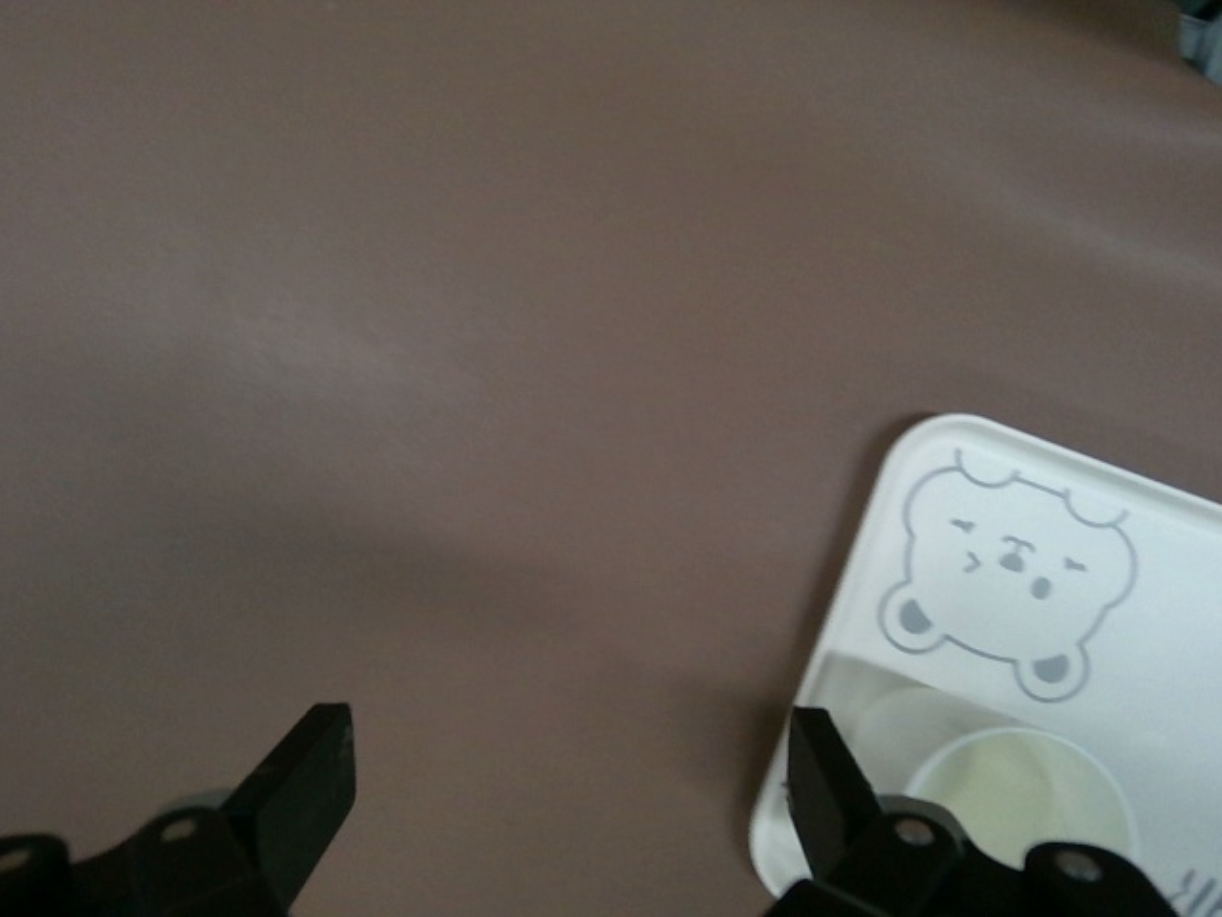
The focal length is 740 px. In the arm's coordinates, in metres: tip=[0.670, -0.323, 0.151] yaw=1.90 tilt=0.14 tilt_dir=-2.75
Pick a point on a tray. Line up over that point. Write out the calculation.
Tray: pixel (1146, 631)
Going straight down, the gripper lands at: (598, 628)
Gap right in the picture ~ 0.237 m
Gap up in the picture ~ -0.004 m
Picture right, in the arm's axes = (cos(yaw), sin(yaw)) = (cos(1.90), sin(1.90)) = (-0.323, 0.946)
Picture up, in the arm's axes = (-sin(yaw), cos(yaw)) = (-0.946, -0.323)
Move = gap right * picture right + gap up * picture up = 0.237 * (-0.323, 0.946) + (-0.004) * (-0.946, -0.323) = (-0.073, 0.225) m
Goal = tip + move = (0.670, -0.323) + (-0.073, 0.225) = (0.597, -0.098) m
Distance to move = sqrt((-0.073)**2 + 0.225**2) = 0.237 m
Lined up to begin with (within 0.02 m)? 0.237 >= 0.02, so no
